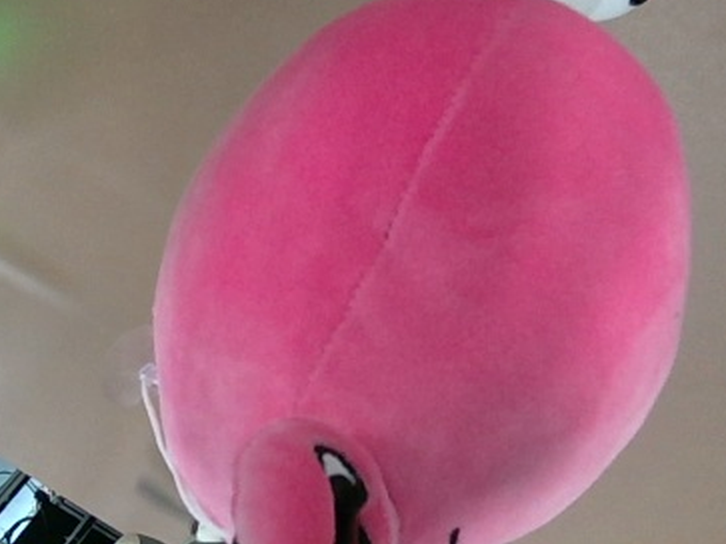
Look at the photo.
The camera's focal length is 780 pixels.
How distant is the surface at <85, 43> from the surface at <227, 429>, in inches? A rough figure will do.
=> 23 in.
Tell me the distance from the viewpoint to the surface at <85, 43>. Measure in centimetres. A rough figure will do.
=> 65 cm.
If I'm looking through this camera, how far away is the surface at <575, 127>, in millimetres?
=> 172 mm.
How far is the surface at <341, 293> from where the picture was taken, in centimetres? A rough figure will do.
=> 16 cm.
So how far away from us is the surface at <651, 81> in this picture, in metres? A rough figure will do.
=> 0.19 m.
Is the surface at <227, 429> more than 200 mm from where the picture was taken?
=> No.
